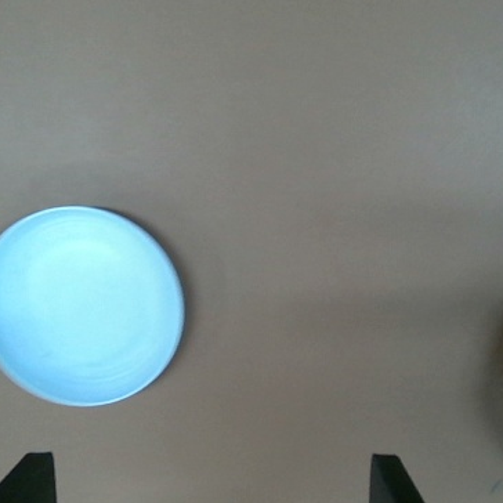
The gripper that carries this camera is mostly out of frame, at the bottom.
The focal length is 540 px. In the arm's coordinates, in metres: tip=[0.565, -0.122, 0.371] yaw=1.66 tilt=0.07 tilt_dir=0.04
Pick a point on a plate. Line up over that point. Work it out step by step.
Plate: at (78, 289)
Where the gripper would land: (237, 284)
Error right in the picture ≈ -0.159 m
Error up in the picture ≈ -0.001 m
Picture right, in the arm's axes = (cos(yaw), sin(yaw)) = (cos(1.66), sin(1.66)) = (-0.089, 0.996)
Picture up, in the arm's axes = (-sin(yaw), cos(yaw)) = (-0.996, -0.089)
Move = error right * picture right + error up * picture up = -0.159 * (-0.089, 0.996) + (-0.001) * (-0.996, -0.089) = (0.015, -0.158) m
Goal = tip + move = (0.565, -0.122) + (0.015, -0.158) = (0.580, -0.280) m
Distance to move = sqrt(0.015^2 + (-0.158)^2) = 0.159 m
Lined up already (within 0.02 m)? 0.159 >= 0.02, so no
